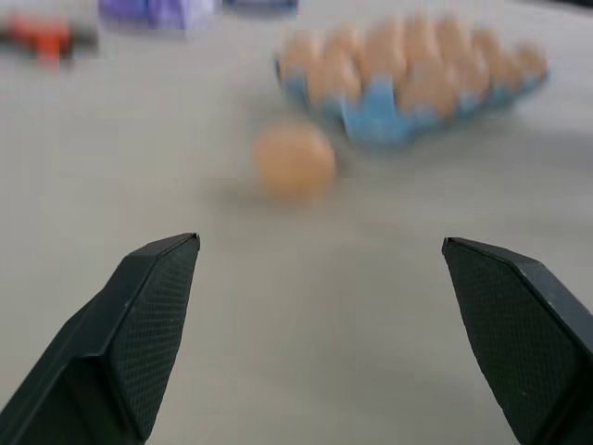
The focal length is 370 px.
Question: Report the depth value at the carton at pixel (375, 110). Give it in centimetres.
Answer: I'd estimate 26.2 centimetres.

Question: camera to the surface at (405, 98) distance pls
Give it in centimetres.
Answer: Close to 26.7 centimetres.

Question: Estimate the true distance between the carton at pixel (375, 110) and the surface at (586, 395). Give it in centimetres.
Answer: Somewhere around 23.3 centimetres.

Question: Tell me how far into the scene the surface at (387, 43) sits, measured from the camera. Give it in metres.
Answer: Approximately 0.298 metres.

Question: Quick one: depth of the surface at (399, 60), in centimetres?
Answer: Approximately 28.5 centimetres.

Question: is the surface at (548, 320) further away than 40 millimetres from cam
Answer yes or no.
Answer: Yes.

